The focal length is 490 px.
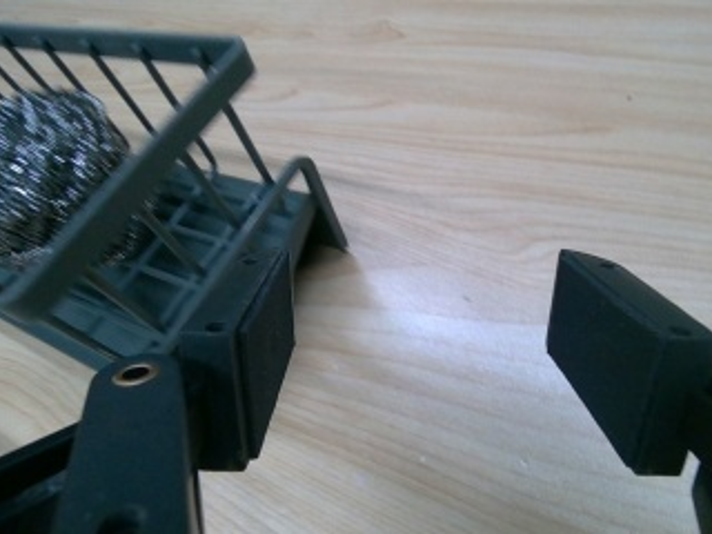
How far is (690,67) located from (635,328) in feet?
0.718

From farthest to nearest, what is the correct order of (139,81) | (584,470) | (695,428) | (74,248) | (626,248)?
(139,81) → (626,248) → (584,470) → (74,248) → (695,428)

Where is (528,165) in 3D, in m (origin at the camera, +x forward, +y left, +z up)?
(0.217, -0.079, 0.046)

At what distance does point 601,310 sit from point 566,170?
0.477ft

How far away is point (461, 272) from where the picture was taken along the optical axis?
196 mm

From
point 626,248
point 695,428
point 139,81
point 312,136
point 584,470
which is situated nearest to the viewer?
point 695,428

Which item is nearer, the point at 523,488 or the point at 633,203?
the point at 523,488

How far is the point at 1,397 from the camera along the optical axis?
0.224m

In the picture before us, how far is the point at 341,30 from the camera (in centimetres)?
32.4

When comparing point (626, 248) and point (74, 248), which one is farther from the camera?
point (626, 248)

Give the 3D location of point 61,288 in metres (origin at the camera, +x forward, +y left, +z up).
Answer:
(0.108, 0.064, -0.005)

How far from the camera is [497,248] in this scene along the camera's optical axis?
19.7 centimetres

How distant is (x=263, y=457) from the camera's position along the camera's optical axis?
17.6 cm

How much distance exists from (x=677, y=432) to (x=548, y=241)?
0.424 feet

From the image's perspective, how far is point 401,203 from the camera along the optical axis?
0.739 ft

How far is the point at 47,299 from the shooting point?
0.106m

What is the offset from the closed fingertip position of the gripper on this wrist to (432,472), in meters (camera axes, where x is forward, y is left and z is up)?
(0.046, -0.010, -0.061)

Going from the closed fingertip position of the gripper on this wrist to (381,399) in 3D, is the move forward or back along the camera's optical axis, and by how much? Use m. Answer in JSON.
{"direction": "forward", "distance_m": 0.064}

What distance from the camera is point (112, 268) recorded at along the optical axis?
18.1cm

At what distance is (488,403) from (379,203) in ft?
0.348

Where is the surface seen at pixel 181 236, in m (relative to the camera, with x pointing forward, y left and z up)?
(0.186, 0.065, 0.011)

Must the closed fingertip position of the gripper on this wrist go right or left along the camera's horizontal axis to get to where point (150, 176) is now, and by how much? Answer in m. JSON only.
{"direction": "left", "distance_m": 0.065}

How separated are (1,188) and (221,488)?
125 mm

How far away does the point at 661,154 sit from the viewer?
0.660ft

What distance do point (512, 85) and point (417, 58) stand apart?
0.209 ft

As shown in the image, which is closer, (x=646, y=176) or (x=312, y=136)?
(x=646, y=176)

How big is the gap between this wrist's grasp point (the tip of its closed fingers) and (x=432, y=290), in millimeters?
85
